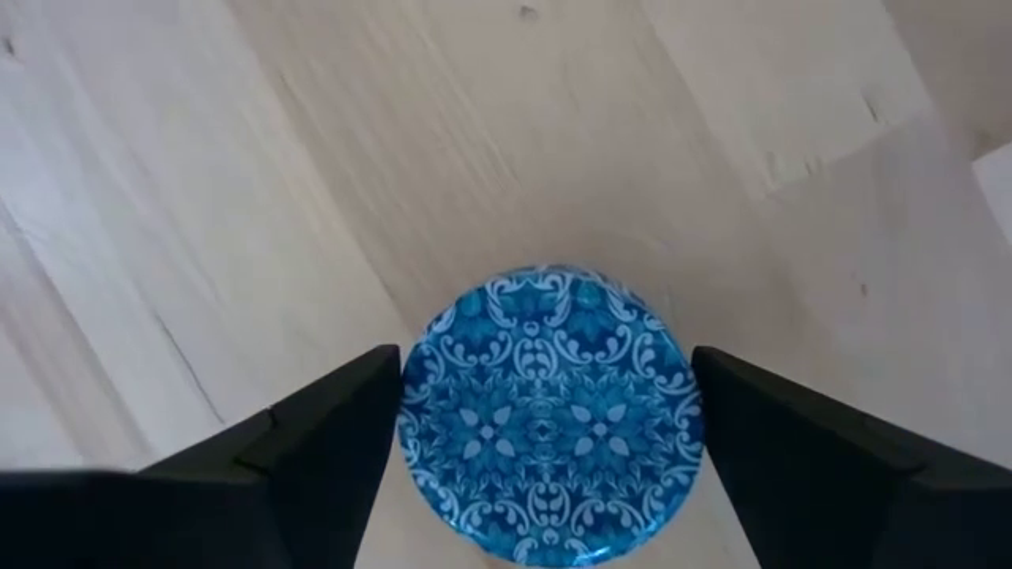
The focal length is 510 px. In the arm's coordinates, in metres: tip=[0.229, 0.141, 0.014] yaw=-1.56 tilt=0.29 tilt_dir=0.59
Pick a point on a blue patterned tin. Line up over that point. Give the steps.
Blue patterned tin: at (544, 414)
Going straight down, the gripper lands at: (553, 367)
Gap right in the picture ≈ 0.000 m
Gap up in the picture ≈ -0.006 m
Picture right, in the arm's axes = (cos(yaw), sin(yaw)) = (cos(-1.56), sin(-1.56)) = (0.011, -1.000)
Picture up, in the arm's axes = (-sin(yaw), cos(yaw)) = (1.000, 0.011)
Move = gap right × picture right + gap up × picture up = 0.000 × (0.011, -1.000) + (-0.006) × (1.000, 0.011) = (-0.006, 0.000) m
Target = tip + move = (0.229, 0.141) + (-0.006, 0.000) = (0.223, 0.141) m
Distance to move = √((-0.006)² + 0.000²) = 0.006 m
Already lined up (within 0.02 m)? 0.006 < 0.02, so yes
